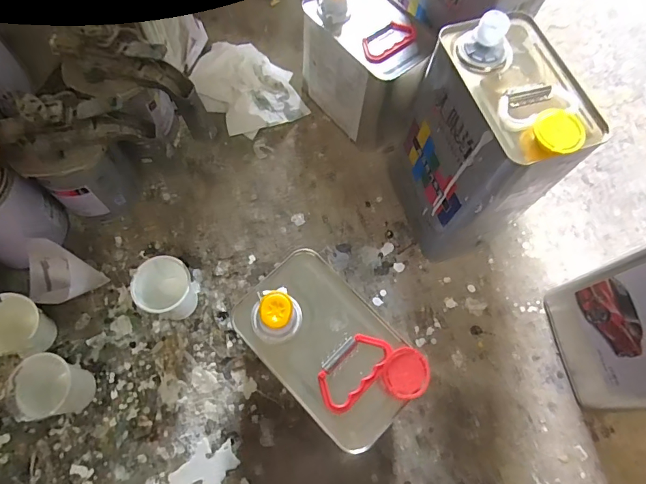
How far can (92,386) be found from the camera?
0.524 m

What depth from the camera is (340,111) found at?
26.10 inches

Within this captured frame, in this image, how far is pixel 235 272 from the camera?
0.591 m

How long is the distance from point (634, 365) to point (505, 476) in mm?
195

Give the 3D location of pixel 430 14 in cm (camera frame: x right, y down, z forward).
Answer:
(14.4, -30.5, 57.7)

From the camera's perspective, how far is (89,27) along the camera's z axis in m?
0.499

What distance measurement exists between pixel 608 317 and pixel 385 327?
26.7 cm

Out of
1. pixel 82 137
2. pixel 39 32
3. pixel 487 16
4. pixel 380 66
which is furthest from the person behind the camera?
pixel 39 32

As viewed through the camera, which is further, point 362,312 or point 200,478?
point 200,478

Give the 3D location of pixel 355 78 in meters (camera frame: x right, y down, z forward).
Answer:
(0.043, -0.221, 0.575)

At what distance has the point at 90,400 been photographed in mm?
518

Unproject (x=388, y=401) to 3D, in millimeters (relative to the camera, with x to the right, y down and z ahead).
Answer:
(61, 149, 401)

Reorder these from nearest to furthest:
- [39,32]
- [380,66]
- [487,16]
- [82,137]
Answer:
[487,16]
[82,137]
[380,66]
[39,32]

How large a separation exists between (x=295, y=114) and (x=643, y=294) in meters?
0.517

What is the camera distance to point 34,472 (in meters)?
0.483

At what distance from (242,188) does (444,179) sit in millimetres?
296

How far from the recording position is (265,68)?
696 millimetres

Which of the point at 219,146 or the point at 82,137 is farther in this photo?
the point at 219,146

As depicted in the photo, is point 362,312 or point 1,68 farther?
point 1,68

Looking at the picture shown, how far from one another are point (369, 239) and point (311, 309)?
0.745 feet

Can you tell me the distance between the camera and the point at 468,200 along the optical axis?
46.3 cm

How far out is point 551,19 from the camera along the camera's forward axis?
2.790 feet

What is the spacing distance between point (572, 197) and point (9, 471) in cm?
83.7
